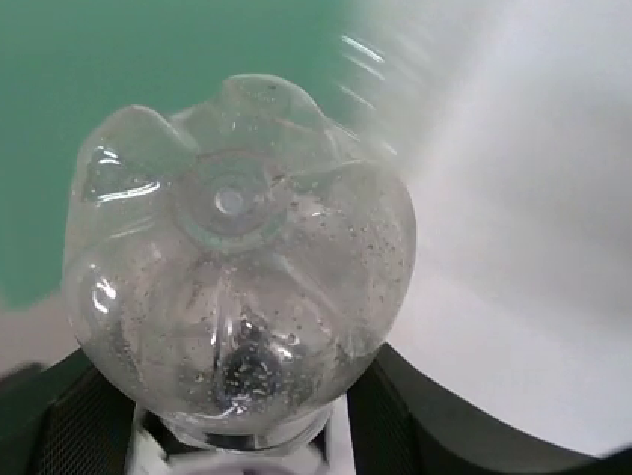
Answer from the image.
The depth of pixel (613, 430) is 0.36m.
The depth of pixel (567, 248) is 0.33m.
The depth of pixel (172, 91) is 0.31m.
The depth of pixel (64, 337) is 0.86m.
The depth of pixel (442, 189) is 0.38m.
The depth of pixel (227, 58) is 0.33m.
